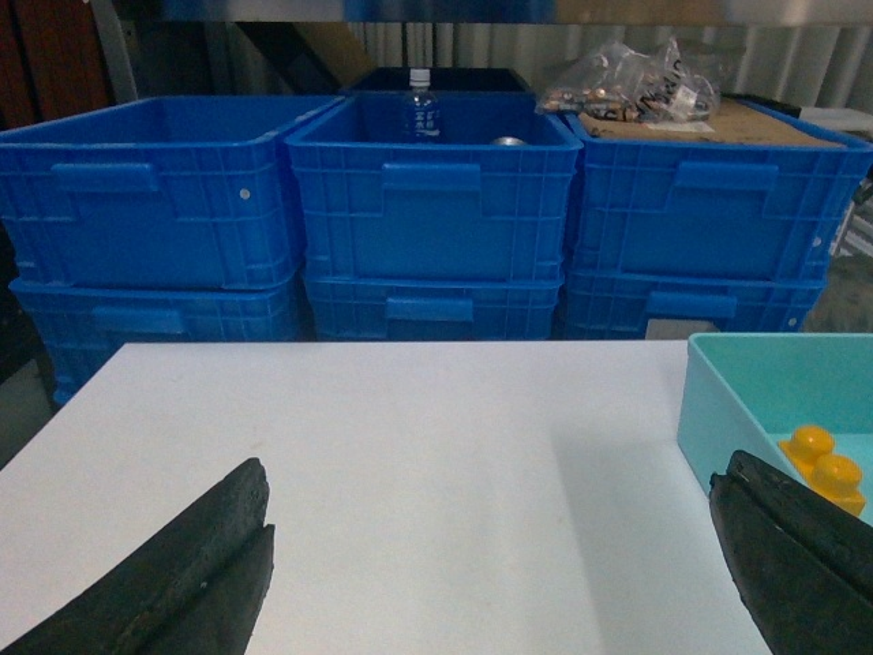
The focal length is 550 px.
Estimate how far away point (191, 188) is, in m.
0.551
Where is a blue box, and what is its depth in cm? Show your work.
Location: (459, 210)
Endpoints: (300, 188), (568, 188)
Size in pixels = 568 - 300 = 268 px
Physical size ≈ 28.8 cm
Depth = focal length · physical size / size in pixels = 550 · 28.8 / 268 = 59.1 cm
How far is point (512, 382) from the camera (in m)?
0.560
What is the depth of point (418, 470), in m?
0.452
